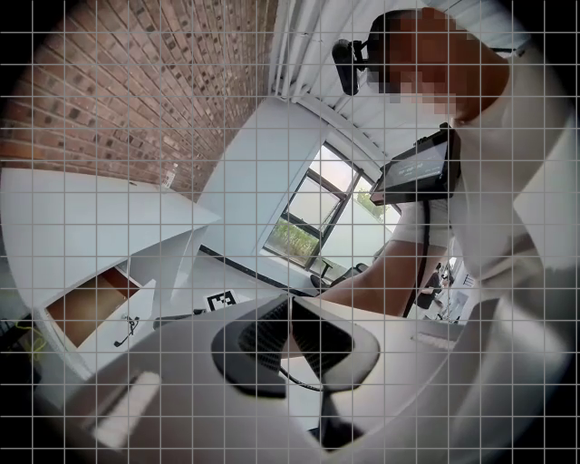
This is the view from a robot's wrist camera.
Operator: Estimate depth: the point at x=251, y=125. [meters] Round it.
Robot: The point at x=251, y=125 is at a depth of 1.7 m.
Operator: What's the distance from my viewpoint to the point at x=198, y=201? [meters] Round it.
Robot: Measured from the camera, the point at x=198, y=201 is 1.8 m away.
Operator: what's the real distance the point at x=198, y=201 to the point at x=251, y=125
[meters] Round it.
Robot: The direct distance between the point at x=198, y=201 and the point at x=251, y=125 works out to 1.4 m.
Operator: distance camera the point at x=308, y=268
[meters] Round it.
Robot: Seen from the camera, the point at x=308, y=268 lies at a depth of 2.5 m.
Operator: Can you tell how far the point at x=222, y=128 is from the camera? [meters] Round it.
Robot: The z-distance from the camera to the point at x=222, y=128 is 1.3 m.
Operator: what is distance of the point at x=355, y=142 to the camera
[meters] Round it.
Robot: Measured from the camera, the point at x=355, y=142 is 2.0 m away.
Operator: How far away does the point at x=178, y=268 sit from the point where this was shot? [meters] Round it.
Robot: Looking through the camera, the point at x=178, y=268 is about 0.8 m away.
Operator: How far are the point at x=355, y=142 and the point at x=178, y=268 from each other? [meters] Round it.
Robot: Taking depth into account, the point at x=355, y=142 and the point at x=178, y=268 are 2.9 m apart.
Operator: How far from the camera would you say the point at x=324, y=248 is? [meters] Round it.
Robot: In camera coordinates, the point at x=324, y=248 has a depth of 2.6 m.
